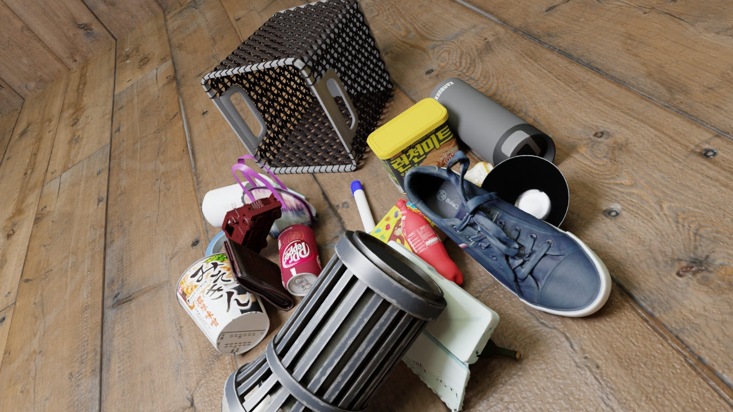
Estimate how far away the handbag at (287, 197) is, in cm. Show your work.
Opposite edges: (237, 160), (311, 226)
True span ≈ 17.0 cm
Apparent span = sqrt((311 - 237)^2 + (226 - 160)^2) = 99 px
Focal length ≈ 530 px
Distance from the camera = focal length * true span / apparent span = 530 * 17.0 / 99 = 91.0 cm
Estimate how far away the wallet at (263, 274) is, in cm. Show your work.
Opposite edges: (227, 238), (291, 308)
True span ≈ 14.9 cm
Apparent span = sqrt((291 - 227)^2 + (308 - 238)^2) = 95 px
Distance from the camera = focal length * true span / apparent span = 530 * 14.9 / 95 = 83.1 cm
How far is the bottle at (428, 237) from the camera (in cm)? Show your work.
Opposite edges: (402, 199), (456, 284)
True span ≈ 13.9 cm
Apparent span = sqrt((456 - 402)^2 + (284 - 199)^2) = 101 px
Distance from the camera = focal length * true span / apparent span = 530 * 13.9 / 101 = 72.9 cm
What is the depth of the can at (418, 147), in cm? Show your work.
Opposite edges: (377, 157), (447, 111)
True span ≈ 14.0 cm
Apparent span = sqrt((447 - 377)^2 + (157 - 111)^2) = 84 px
Distance from the camera = focal length * true span / apparent span = 530 * 14.0 / 84 = 88.3 cm
